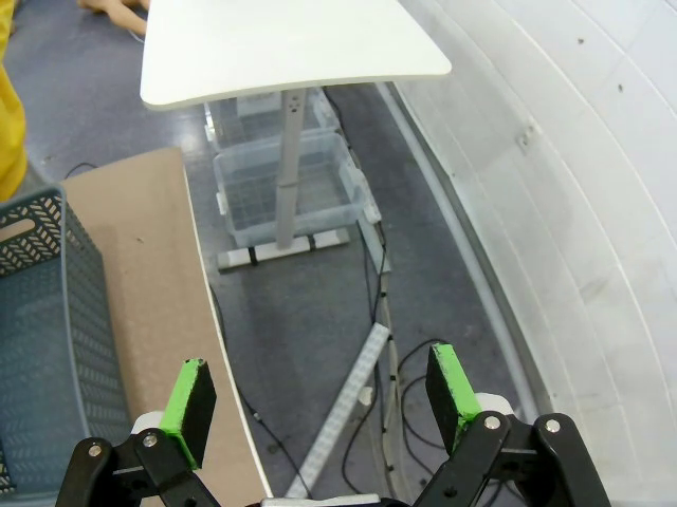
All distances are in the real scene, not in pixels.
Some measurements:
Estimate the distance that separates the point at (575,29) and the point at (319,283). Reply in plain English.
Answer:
Straight line: 119 centimeters.
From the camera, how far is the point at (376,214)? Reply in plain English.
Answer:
About 149 centimeters from the camera.
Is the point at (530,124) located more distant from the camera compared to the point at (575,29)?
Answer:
yes
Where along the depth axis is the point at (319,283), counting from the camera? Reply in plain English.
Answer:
It's roughly 140 centimeters from the lens.
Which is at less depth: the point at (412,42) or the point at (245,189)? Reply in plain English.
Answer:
That's the point at (412,42).
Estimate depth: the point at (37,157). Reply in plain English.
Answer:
144 centimeters or so.
